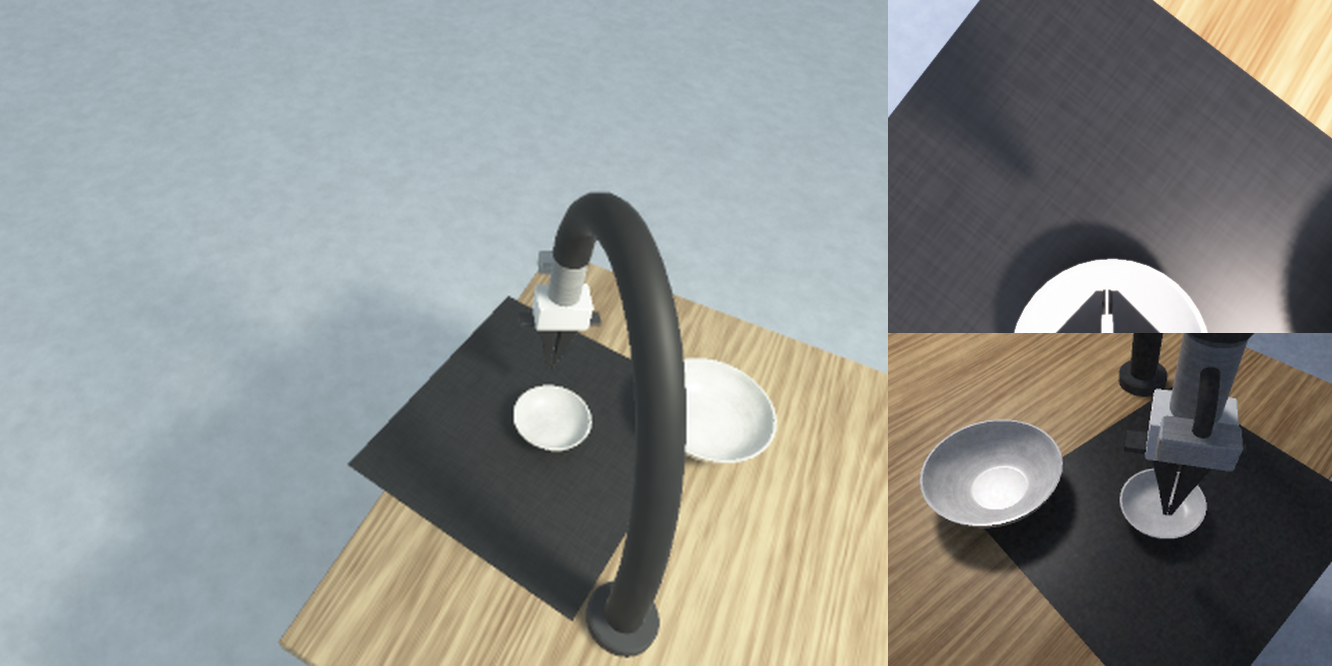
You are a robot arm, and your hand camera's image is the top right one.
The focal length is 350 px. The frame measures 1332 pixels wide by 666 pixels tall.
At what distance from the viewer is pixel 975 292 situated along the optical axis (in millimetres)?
229

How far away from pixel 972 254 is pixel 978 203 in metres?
0.034

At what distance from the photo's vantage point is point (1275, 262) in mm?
233

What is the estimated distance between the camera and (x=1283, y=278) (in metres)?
0.232

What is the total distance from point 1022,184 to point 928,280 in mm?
89

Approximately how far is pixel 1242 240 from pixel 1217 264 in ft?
0.076

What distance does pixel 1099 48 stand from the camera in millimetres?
235

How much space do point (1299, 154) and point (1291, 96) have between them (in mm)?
40

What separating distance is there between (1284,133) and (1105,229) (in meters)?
0.138

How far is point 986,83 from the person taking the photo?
233 millimetres

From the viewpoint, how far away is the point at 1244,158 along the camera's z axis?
234mm

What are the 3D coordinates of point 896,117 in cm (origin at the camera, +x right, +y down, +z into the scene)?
(-14.2, -3.3, 23.2)

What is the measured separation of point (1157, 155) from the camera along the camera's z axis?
234 mm

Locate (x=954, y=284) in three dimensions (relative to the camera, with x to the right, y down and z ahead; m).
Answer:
(-0.104, 0.078, 0.229)

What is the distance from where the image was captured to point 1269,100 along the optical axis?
9.29 inches

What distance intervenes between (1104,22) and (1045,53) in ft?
0.146

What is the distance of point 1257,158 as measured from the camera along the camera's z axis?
235mm

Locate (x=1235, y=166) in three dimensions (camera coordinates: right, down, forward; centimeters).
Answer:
(8.5, 0.0, 23.4)
